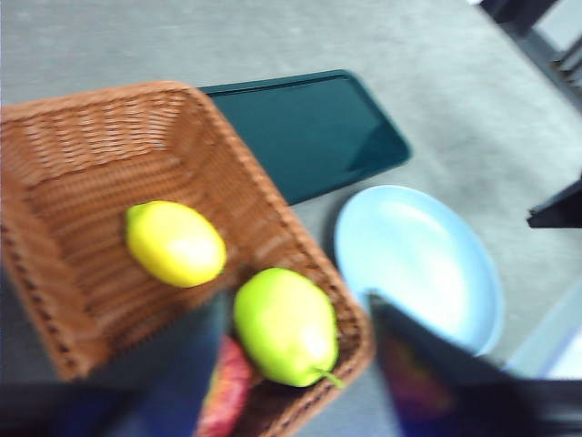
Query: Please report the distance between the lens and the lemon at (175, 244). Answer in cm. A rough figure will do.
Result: 30 centimeters
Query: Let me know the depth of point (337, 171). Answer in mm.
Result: 482 millimeters
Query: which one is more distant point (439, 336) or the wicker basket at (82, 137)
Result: The wicker basket at (82, 137)
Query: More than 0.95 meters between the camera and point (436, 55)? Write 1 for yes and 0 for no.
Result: 0
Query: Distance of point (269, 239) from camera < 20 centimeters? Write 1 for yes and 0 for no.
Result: 0
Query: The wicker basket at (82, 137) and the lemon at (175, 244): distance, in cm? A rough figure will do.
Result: 13 centimeters
